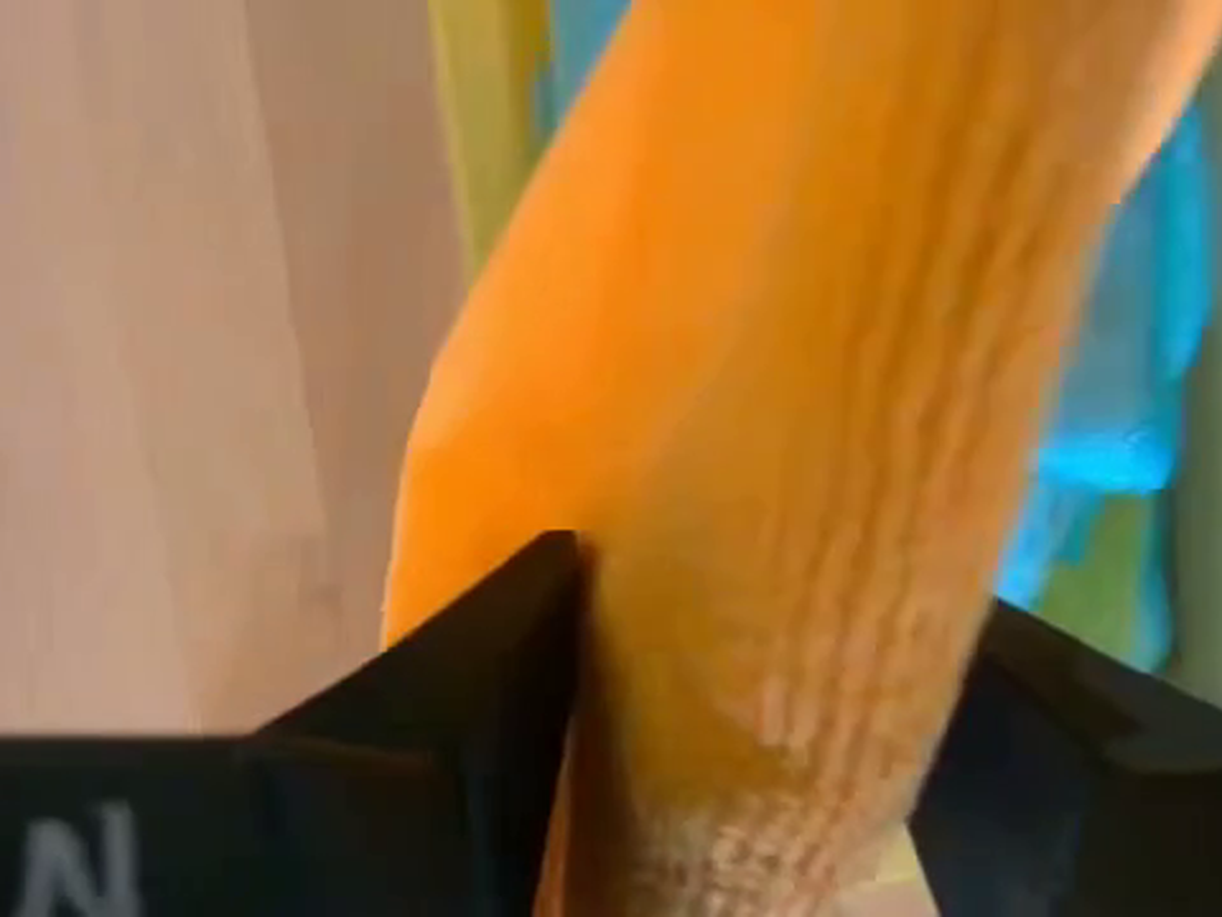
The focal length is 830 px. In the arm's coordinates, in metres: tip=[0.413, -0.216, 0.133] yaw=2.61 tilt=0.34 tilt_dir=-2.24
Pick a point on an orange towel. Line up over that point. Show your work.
Orange towel: at (810, 434)
Going straight down, the gripper lands at: (709, 601)
Error right in the picture ≈ 0.003 m
Error up in the picture ≈ 0.022 m
Picture right, in the arm's axes = (cos(yaw), sin(yaw)) = (cos(2.61), sin(2.61)) = (-0.862, 0.507)
Picture up, in the arm's axes = (-sin(yaw), cos(yaw)) = (-0.507, -0.862)
Move = error right · picture right + error up · picture up = 0.003 · (-0.862, 0.507) + 0.022 · (-0.507, -0.862) = (-0.014, -0.017) m
Target = tip + move = (0.413, -0.216) + (-0.014, -0.017) = (0.399, -0.233) m
Distance to move = √((-0.014)² + (-0.017)²) = 0.022 m
Lined up before moving (within 0.02 m)? 0.022 ≥ 0.02, so no
